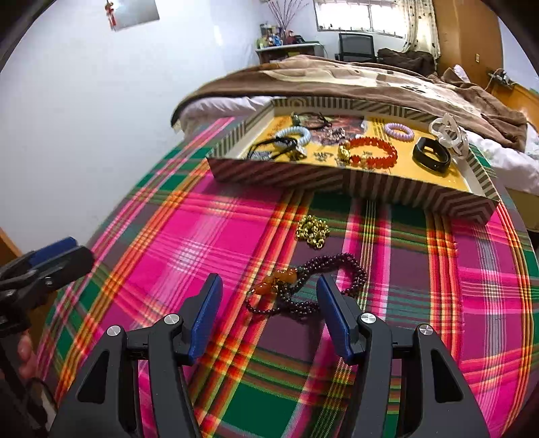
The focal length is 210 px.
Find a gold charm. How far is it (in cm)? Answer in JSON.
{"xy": [313, 230], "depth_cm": 16.6}
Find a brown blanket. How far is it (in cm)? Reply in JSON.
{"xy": [302, 75], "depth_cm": 76.0}
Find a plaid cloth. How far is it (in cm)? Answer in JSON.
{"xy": [274, 376], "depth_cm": 10.0}
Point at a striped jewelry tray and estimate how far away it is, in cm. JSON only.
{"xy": [278, 175], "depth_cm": 19.7}
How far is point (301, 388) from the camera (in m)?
0.092
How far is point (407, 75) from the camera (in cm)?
103.2
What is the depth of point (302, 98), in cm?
32.6
